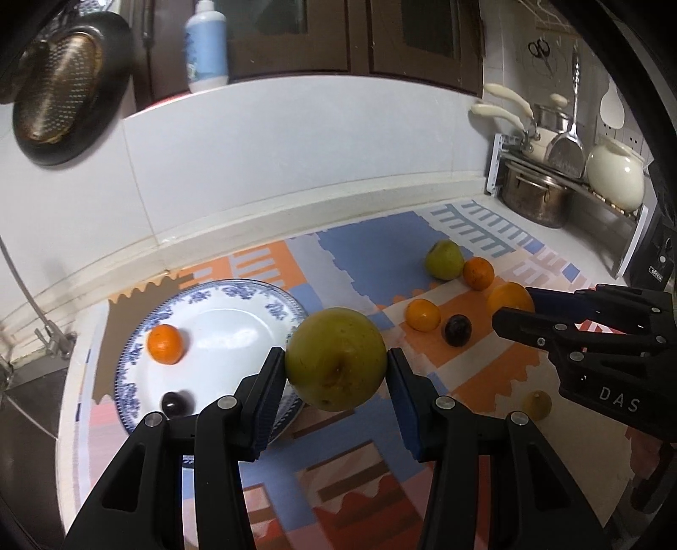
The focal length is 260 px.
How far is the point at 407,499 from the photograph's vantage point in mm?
127

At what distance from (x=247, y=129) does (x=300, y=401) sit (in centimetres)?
33.3

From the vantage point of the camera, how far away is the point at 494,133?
46.9cm

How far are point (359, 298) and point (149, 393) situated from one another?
0.241 m

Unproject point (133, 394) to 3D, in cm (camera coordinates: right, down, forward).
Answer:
(-19.1, 10.2, 17.6)

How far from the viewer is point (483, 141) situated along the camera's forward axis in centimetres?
47.4

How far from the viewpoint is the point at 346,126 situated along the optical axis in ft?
1.143

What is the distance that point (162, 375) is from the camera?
0.661 ft

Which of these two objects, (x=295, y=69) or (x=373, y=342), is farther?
(x=295, y=69)

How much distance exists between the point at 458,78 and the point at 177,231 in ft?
2.183

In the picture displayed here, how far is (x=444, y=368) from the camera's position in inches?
8.16

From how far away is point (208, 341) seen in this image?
23.7cm

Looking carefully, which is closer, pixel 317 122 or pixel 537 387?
pixel 537 387

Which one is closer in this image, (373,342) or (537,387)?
(373,342)

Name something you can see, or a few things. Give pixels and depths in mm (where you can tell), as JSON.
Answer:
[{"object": "blue-patterned plate", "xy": [237, 296], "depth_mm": 279}, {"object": "large green-yellow apple", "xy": [336, 358], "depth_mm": 93}, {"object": "pot rack", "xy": [562, 178]}, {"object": "dark plum", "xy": [177, 403], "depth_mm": 165}, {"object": "small orange", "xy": [165, 344], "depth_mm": 200}, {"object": "strainer", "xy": [59, 93]}]

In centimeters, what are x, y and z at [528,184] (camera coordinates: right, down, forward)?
(41.1, -21.9, 40.7)

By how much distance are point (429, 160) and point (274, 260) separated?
1.188ft

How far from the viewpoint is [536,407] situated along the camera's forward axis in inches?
5.73
